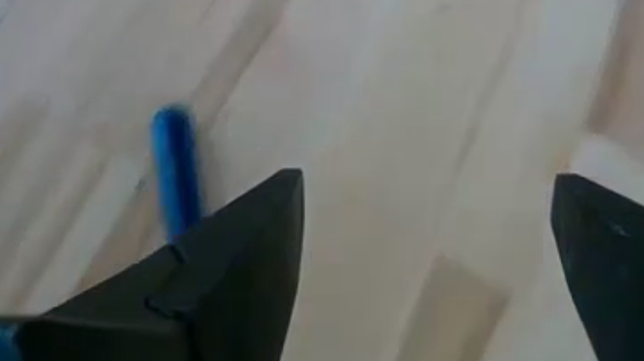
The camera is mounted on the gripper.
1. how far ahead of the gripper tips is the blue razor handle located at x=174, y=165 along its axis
Estimated 2.2 in.
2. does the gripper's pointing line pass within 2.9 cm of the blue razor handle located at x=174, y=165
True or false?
false
